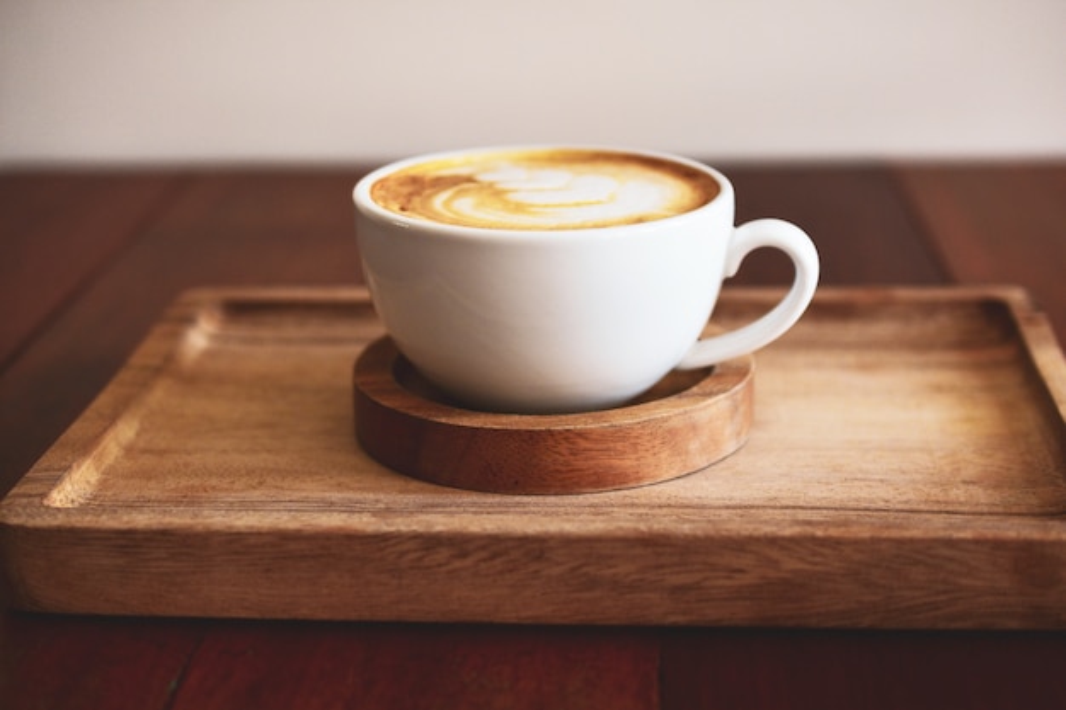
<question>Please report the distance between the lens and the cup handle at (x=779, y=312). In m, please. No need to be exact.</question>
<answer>0.54 m</answer>
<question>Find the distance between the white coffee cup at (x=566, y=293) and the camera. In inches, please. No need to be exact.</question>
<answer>20 in</answer>
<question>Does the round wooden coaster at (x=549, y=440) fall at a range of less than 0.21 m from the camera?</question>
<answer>Nope</answer>
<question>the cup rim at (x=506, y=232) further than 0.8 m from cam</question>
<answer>Nope</answer>
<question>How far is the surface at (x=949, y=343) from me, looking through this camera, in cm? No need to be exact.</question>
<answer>62 cm</answer>
